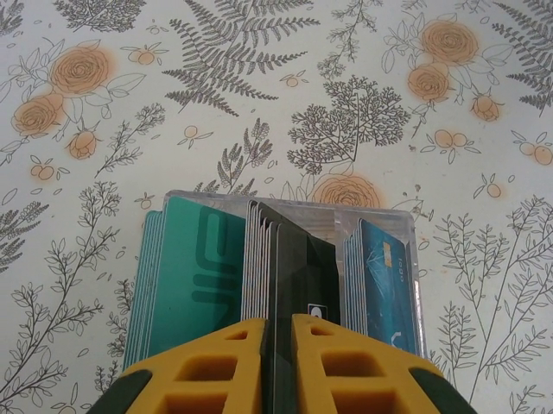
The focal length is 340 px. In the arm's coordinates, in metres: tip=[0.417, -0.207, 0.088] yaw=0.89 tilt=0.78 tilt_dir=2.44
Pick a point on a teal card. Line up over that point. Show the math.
Teal card: pixel (199, 289)
Spot straight below the gripper: (278, 332)
Offset right in the image ≈ -0.028 m
Offset up in the image ≈ 0.015 m
Image right, in the arm's axes = (cos(yaw), sin(yaw)) = (cos(0.89), sin(0.89)) = (0.629, 0.777)
Image up, in the arm's axes = (-sin(yaw), cos(yaw)) = (-0.777, 0.629)
Move = offset right × image right + offset up × image up = -0.028 × (0.629, 0.777) + 0.015 × (-0.777, 0.629) = (-0.029, -0.012) m
Goal = tip + move = (0.417, -0.207) + (-0.029, -0.012) = (0.388, -0.219) m
Length of the move = √((-0.029)² + (-0.012)²) = 0.031 m
Lined up already (within 0.02 m)? 0.031 ≥ 0.02, so no
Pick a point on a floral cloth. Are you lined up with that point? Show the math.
Floral cloth: pixel (409, 105)
Spot straight below the gripper: (278, 332)
Offset right in the image ≈ 0.088 m
Offset up in the image ≈ 0.136 m
Image right, in the arm's axes = (cos(yaw), sin(yaw)) = (cos(0.89), sin(0.89)) = (0.629, 0.777)
Image up, in the arm's axes = (-sin(yaw), cos(yaw)) = (-0.777, 0.629)
Move = offset right × image right + offset up × image up = 0.088 × (0.629, 0.777) + 0.136 × (-0.777, 0.629) = (-0.050, 0.154) m
Goal = tip + move = (0.417, -0.207) + (-0.050, 0.154) = (0.367, -0.053) m
Length of the move = √((-0.050)² + 0.154²) = 0.162 m
Lined up (within 0.02 m)? 0.162 ≥ 0.02, so no
